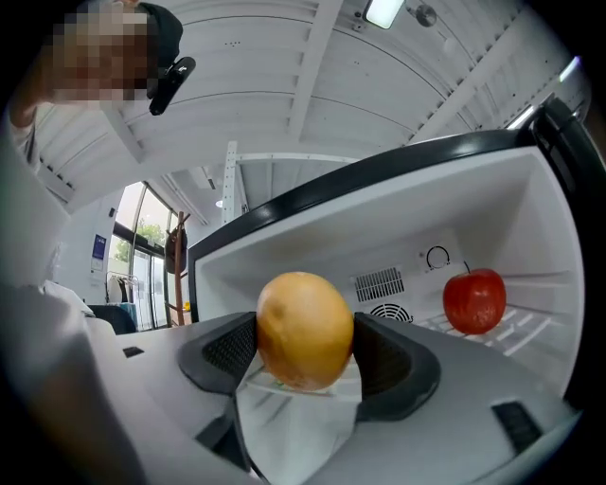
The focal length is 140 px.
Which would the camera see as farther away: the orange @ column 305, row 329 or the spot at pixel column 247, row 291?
the spot at pixel column 247, row 291
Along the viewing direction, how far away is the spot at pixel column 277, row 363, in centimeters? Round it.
7 cm
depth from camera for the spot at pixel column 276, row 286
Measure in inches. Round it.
3 in
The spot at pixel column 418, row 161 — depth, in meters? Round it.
0.07 m
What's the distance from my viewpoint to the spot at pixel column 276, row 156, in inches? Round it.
27 in
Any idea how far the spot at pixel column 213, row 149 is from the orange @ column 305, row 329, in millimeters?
2003 mm
